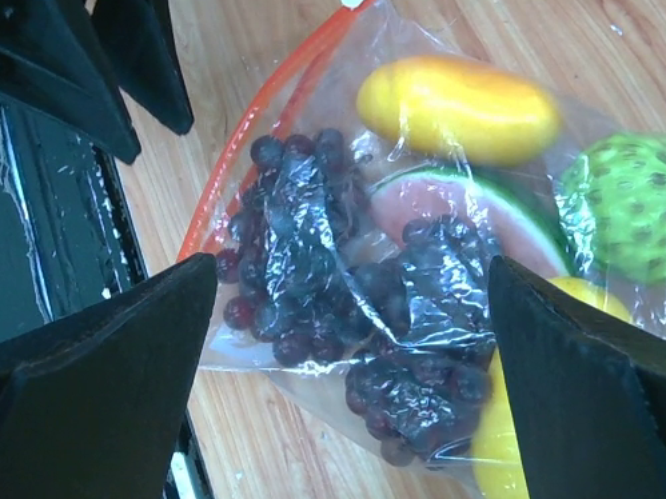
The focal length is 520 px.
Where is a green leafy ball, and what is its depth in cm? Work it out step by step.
Location: (638, 204)
Endpoints: (625, 133), (653, 283)
Size in pixels = sqrt((653 - 625)^2 + (283 - 133)^2) = 153 px
Real size: about 7.1 cm
Depth = focal length * real size / size in pixels = 520 * 7.1 / 153 = 24.1 cm
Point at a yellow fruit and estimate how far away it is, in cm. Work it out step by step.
Location: (449, 104)
Endpoints: (360, 89), (559, 127)
Size in pixels = sqrt((559 - 360)^2 + (127 - 89)^2) = 203 px
Real size: about 11.1 cm
Depth = focal length * real size / size in pixels = 520 * 11.1 / 203 = 28.4 cm
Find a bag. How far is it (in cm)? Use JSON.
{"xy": [390, 163], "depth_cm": 27.4}
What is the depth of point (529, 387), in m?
0.11
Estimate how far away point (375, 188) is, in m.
0.26
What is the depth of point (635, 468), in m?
0.07
